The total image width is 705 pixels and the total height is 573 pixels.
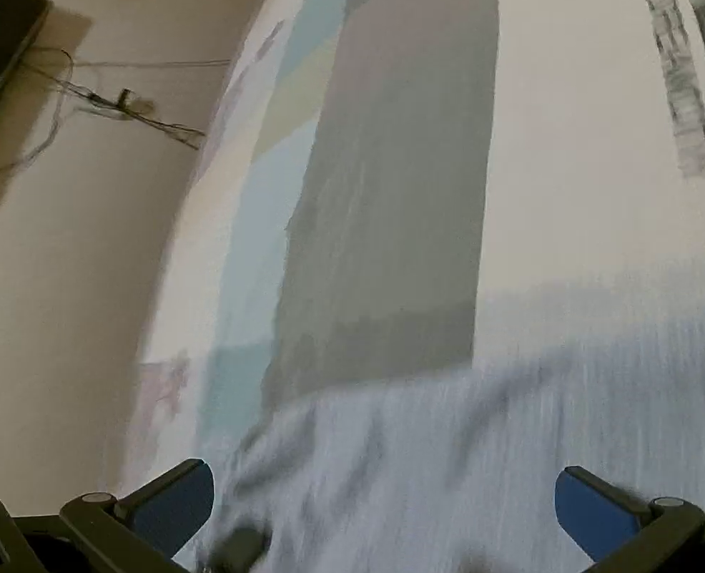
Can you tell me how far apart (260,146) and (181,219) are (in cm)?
40.4

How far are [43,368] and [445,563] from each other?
146.6cm

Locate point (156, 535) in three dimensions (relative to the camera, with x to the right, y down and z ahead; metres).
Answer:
(-0.042, 0.051, 0.098)

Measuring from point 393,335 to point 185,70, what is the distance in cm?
180.5

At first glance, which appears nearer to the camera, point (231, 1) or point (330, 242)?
point (330, 242)

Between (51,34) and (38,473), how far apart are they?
1.44 meters

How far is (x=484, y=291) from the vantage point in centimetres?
24.6

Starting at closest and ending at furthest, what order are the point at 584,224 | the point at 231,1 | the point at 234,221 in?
the point at 584,224 < the point at 234,221 < the point at 231,1

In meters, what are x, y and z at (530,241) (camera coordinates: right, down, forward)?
(0.079, -0.021, 0.231)

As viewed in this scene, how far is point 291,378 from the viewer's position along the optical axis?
39.4cm

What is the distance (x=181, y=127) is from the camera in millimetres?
1722

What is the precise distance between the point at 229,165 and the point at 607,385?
0.72 meters

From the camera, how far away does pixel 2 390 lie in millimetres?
1250

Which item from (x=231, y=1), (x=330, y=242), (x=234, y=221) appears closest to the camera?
(x=330, y=242)

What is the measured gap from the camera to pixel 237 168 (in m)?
0.74

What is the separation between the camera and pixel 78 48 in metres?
1.56

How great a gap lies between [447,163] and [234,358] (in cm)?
30.4

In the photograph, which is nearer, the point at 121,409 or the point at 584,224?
the point at 584,224

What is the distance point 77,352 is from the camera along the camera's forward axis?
1.40 metres

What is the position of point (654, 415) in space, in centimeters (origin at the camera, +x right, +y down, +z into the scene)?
(9.9, 4.1, 15.1)

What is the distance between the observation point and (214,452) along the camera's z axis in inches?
19.45

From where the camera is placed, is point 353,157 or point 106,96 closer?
point 353,157

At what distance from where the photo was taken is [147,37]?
171.2cm
